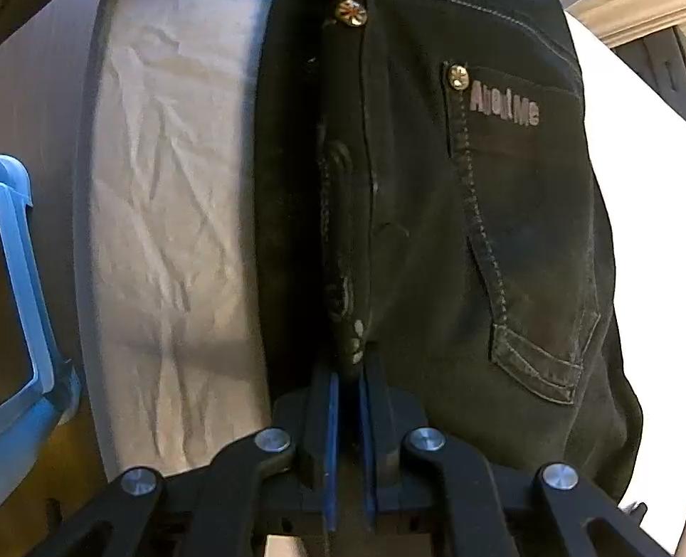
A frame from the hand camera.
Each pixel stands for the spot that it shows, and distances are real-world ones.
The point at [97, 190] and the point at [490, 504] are 14.7 cm apart.
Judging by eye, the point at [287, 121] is 13.3 cm from the camera.
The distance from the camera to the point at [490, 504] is 6.1 cm.
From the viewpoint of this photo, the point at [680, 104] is 120.6 cm away.
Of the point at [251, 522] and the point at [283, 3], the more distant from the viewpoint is the point at [283, 3].
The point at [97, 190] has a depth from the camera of 13.4 cm.
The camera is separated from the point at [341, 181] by 11.8 cm.
